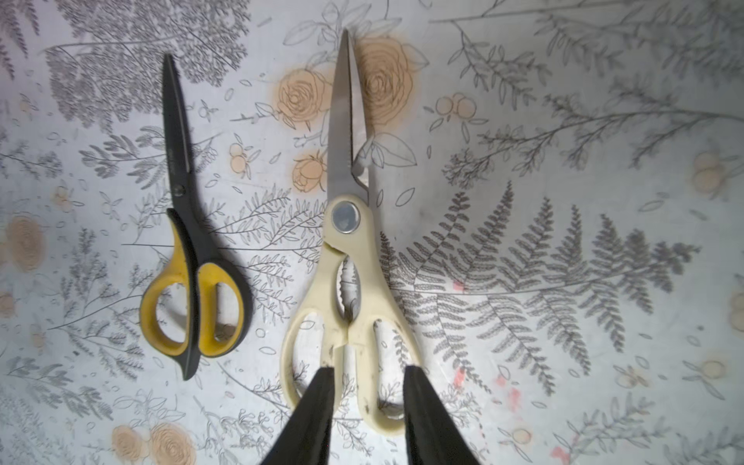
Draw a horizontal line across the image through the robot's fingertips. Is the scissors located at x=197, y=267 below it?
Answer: no
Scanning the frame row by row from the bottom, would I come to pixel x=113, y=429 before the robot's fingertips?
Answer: yes
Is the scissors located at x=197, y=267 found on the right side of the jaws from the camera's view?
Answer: no
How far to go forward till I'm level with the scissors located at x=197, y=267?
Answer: 6.8 cm
